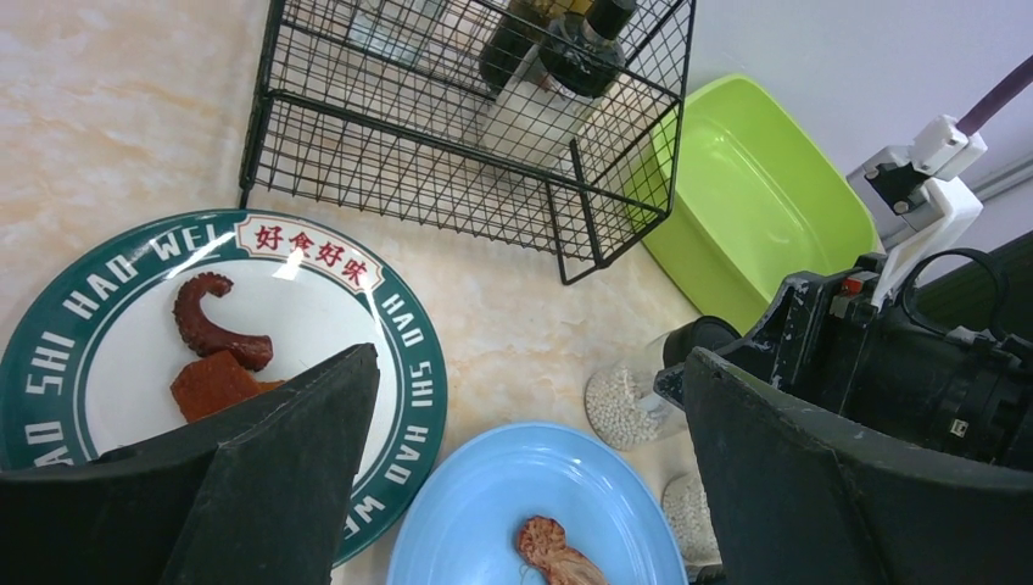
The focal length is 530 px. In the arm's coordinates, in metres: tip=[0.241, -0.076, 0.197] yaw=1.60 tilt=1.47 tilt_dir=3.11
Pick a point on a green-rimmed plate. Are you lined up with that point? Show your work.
Green-rimmed plate: at (408, 354)
Spot straight below the gripper: (349, 492)
Offset right in the picture ≈ 0.017 m
Offset up in the picture ≈ 0.080 m
Picture right, in the arm's axes = (cos(yaw), sin(yaw)) = (cos(1.60), sin(1.60)) = (-0.029, 1.000)
Picture up, in the arm's axes = (-sin(yaw), cos(yaw)) = (-1.000, -0.029)
Move = offset right × picture right + offset up × picture up = 0.017 × (-0.029, 1.000) + 0.080 × (-1.000, -0.029) = (-0.080, 0.015) m
Target = tip + move = (0.241, -0.076) + (-0.080, 0.015) = (0.161, -0.061) m
Distance to move = √((-0.080)² + 0.015²) = 0.081 m
Lined up (within 0.02 m)? 0.081 ≥ 0.02, so no
